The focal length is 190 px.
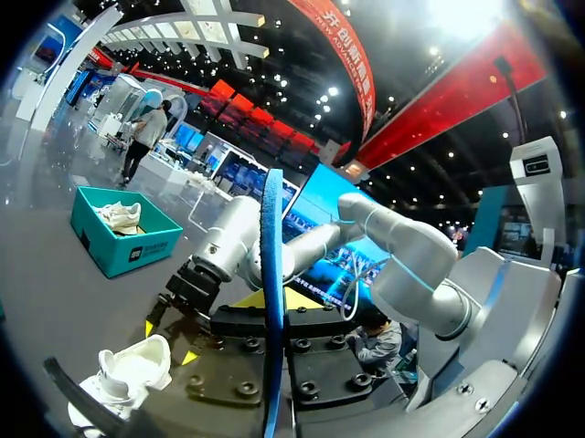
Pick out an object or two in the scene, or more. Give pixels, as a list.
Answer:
- shoe (128, 370)
- insole (270, 300)

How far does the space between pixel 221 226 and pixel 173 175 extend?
16.264 ft

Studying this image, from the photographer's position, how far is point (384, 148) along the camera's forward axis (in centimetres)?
499.8

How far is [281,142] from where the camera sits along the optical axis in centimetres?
669.9

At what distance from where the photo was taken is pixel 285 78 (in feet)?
15.450

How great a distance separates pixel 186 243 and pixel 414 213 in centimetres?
800.3

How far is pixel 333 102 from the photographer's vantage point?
4687 millimetres

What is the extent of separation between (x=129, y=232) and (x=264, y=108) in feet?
24.027

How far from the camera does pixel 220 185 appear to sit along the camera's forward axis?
6528 millimetres

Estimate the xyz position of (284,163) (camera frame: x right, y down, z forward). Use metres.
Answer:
(-0.039, -1.954, 6.745)

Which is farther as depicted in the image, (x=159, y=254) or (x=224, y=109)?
(x=224, y=109)

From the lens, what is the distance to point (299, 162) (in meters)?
6.778

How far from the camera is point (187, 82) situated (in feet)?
17.586

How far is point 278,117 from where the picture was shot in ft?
21.860

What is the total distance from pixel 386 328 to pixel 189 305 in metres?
1.456

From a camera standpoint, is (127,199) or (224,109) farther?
(224,109)

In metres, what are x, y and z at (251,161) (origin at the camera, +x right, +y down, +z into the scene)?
(-1.211, -2.046, 6.632)

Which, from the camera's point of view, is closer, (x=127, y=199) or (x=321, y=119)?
(x=127, y=199)
